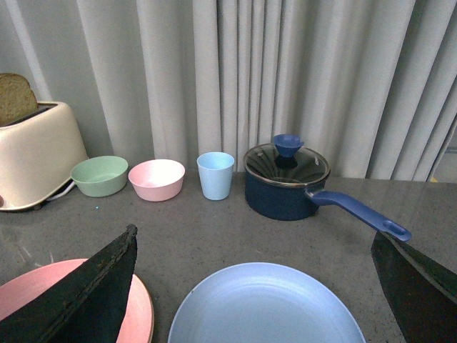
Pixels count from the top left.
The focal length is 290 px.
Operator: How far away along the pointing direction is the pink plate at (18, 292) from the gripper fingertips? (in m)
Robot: 0.165 m
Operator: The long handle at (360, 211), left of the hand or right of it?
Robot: right
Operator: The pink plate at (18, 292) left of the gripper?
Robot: yes
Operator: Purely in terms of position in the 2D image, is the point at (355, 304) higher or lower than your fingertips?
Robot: lower
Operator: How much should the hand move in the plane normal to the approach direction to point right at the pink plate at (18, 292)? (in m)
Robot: left by 0.284 m / down by 0.249 m
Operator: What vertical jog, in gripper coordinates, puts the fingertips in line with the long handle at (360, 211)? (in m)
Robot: down by 0.185 m
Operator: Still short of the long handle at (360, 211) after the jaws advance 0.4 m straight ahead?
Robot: no
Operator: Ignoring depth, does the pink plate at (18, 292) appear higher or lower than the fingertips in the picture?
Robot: lower
